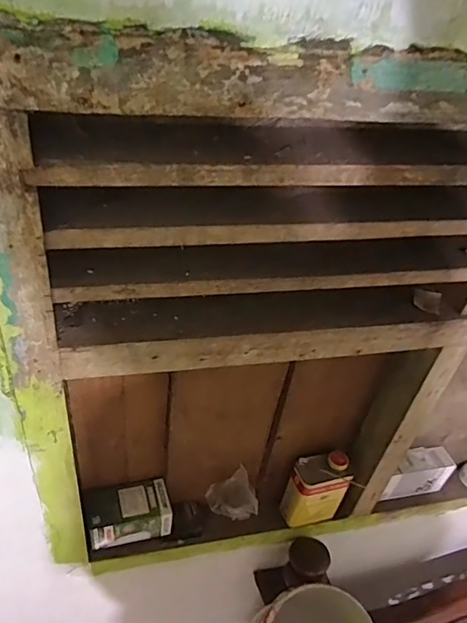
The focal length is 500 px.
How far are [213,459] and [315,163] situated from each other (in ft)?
1.974

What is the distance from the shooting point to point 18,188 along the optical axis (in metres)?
0.459

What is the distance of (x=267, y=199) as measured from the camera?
2.052 feet

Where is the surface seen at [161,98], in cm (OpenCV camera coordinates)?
(-6.3, -17.8, 45.1)

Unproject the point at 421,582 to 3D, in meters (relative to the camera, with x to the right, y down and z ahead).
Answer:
(0.619, 0.902, 1.618)

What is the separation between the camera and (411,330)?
72.0 cm

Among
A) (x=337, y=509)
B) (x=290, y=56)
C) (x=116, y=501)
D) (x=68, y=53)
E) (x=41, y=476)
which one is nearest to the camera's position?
(x=68, y=53)

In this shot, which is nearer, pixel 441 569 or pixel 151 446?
pixel 151 446

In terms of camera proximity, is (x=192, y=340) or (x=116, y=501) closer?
(x=192, y=340)

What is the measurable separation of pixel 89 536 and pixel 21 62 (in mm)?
787

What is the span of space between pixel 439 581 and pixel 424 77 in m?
1.633

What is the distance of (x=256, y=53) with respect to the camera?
1.479 ft

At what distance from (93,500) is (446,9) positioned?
86.0cm

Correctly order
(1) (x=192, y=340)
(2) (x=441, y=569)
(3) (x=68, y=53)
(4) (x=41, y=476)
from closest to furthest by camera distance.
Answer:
(3) (x=68, y=53) → (1) (x=192, y=340) → (4) (x=41, y=476) → (2) (x=441, y=569)

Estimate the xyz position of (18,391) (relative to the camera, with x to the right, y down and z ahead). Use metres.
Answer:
(-0.267, 0.102, 0.601)

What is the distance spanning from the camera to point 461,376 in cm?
105.8

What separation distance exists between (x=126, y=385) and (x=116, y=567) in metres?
0.436

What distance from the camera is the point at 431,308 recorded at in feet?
2.413

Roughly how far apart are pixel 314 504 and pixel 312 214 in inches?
26.99

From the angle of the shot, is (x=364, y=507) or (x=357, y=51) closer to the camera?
(x=357, y=51)

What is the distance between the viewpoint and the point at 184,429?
875 millimetres

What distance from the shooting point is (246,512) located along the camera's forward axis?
0.945 meters

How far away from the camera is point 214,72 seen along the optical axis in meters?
0.451
